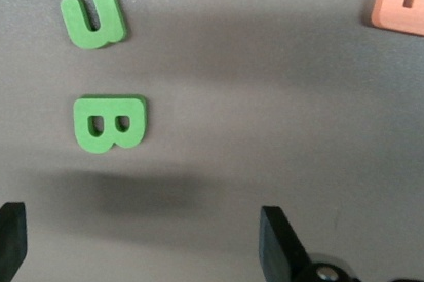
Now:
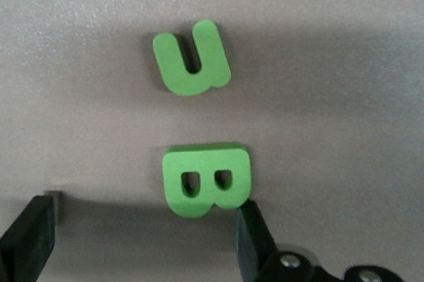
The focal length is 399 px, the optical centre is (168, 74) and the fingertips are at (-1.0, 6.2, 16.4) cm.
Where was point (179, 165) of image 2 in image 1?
[87, 110]
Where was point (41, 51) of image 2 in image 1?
out of view
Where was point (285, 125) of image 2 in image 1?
[174, 79]
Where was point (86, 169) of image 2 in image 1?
[12, 111]
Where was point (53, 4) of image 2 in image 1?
out of view
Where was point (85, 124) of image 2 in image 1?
[10, 73]
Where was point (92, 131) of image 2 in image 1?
[16, 79]
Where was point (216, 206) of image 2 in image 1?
[115, 145]
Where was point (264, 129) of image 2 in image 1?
[156, 82]
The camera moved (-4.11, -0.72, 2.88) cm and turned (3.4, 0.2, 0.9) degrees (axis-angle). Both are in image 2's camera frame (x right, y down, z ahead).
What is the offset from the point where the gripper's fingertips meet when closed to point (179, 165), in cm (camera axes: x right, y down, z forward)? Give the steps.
Match in image 1: (87, 110)
Lens distortion: small
Without the rotation = (87, 110) rotated by (-3.4, -0.2, -0.9) degrees = (86, 135)
Parallax in x = 86 - 179 = -93 px
Pixels from centre = 86 - 168 = -82 px
Depth = (focal length × move right - pixels from centre × move ahead) / parallax = (399 × (-4.11) - (-82) × 2.88) / (-93) = (-1639.89 - (-236.16)) / (-93) = -1403.73 / (-93) = 15.1 cm
Right of the camera = (x - centre x) × depth / focal length = (179 - 168) × 15.1 / 399 = 0.4 cm
Down from the camera = (y - centre y) × depth / focal length = (165 - 74) × 15.1 / 399 = 3.4 cm
Offset = (right, down, depth) - fingertips = (0.4, 3.4, 15.1) - (-1.0, 6.2, 16.4) = (1.4, -2.8, -1.3) cm
If I closed now, would that point be between the fingertips? no
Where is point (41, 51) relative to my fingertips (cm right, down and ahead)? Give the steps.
Match in image 1: out of view, so can't triangulate
Depth by eye ≈ 15.0 cm
Right of the camera = (x - centre x) × depth / focal length = (41 - 168) × 15.0 / 399 = -4.8 cm
Down from the camera = (y - centre y) × depth / focal length = (51 - 74) × 15.0 / 399 = -0.9 cm
Offset = (right, down, depth) - fingertips = (-4.8, -0.9, 15.0) - (-1.0, 6.2, 16.4) = (-3.8, -7.1, -1.4) cm
If I closed now, would that point be between the fingertips? no
